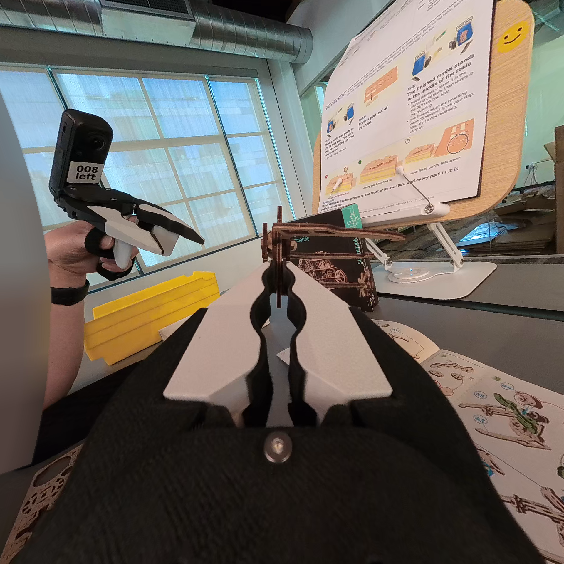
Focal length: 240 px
Is it more than 20 centimeters from the camera to the point at (x=392, y=362)?
Answer: nope
distance camera the point at (x=491, y=75)
Answer: 26.7 centimeters
How far is the point at (x=526, y=88) from where the picture was taken?
Answer: 24.5 centimeters
Please tell me the depth of the point at (x=23, y=84) as seen from the camera.
Answer: 210.6 centimeters
Estimate depth: the point at (x=9, y=65).
Answer: 204.9 centimeters
